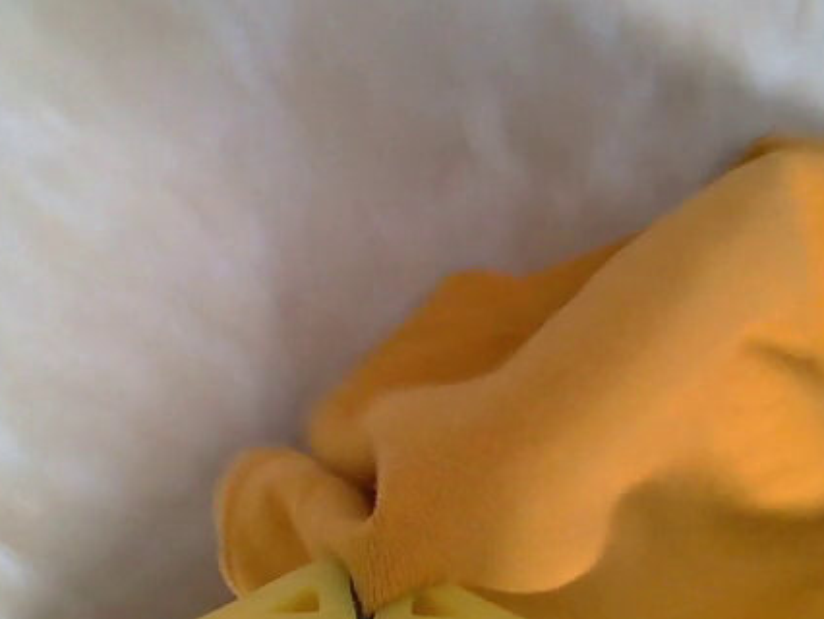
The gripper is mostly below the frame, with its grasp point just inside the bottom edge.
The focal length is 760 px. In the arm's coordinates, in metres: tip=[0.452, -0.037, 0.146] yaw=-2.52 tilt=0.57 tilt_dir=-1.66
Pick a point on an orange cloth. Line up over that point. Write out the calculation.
Orange cloth: pixel (741, 534)
Going straight down, the gripper lands at: (182, 433)
Offset right in the image ≈ 0.180 m
Offset up in the image ≈ -0.039 m
Image right, in the arm's axes = (cos(yaw), sin(yaw)) = (cos(-2.52), sin(-2.52)) = (-0.813, -0.582)
Image up, in the arm's axes = (-sin(yaw), cos(yaw)) = (0.582, -0.813)
Move = offset right × image right + offset up × image up = 0.180 × (-0.813, -0.582) + (-0.039) × (0.582, -0.813) = (-0.169, -0.073) m
New position = tip + move = (0.452, -0.037) + (-0.169, -0.073) = (0.283, -0.110) m
Length of the move = √((-0.169)² + (-0.073)²) = 0.184 m
Lined up to begin with (within 0.02 m)? 0.184 ≥ 0.02, so no
